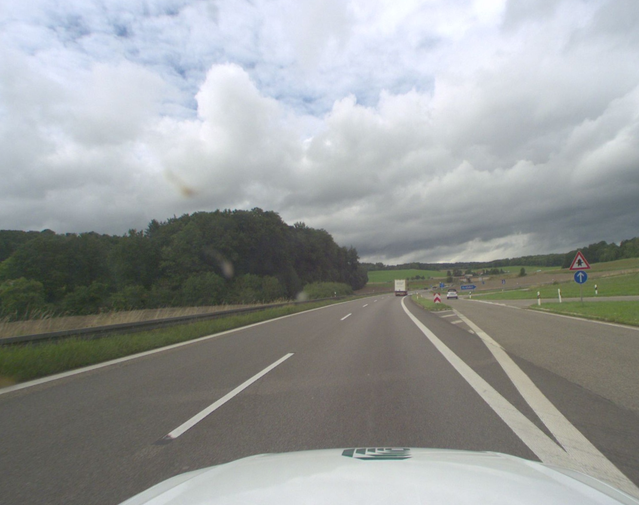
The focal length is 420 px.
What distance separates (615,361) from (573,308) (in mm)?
14735

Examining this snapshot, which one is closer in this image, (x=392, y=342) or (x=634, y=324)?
(x=392, y=342)

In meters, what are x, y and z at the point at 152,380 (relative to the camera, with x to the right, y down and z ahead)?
(-2.93, 2.28, 7.73)

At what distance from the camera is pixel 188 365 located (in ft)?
29.7

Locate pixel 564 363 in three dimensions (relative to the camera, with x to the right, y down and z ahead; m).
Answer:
(4.82, 2.14, 7.49)

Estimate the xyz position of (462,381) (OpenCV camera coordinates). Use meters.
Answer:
(2.35, 2.08, 6.42)

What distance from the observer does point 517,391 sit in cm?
570

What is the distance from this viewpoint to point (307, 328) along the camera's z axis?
1740 centimetres

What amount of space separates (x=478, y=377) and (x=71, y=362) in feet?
26.9

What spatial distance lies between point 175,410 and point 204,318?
1176 centimetres

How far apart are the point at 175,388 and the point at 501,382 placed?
5.25 m

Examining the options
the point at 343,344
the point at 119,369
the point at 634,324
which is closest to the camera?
the point at 119,369

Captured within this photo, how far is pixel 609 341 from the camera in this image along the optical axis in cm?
998

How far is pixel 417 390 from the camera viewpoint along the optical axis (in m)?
6.09

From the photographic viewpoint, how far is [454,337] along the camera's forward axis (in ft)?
41.3

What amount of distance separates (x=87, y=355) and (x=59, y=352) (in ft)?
2.78

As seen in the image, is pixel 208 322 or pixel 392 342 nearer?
pixel 392 342

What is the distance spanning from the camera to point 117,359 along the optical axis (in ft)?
34.3

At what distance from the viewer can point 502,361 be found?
807cm

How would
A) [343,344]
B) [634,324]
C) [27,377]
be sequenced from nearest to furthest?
[27,377] → [343,344] → [634,324]

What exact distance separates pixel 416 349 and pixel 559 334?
5245 mm

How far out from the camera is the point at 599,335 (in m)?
11.4

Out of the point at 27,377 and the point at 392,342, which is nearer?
the point at 27,377
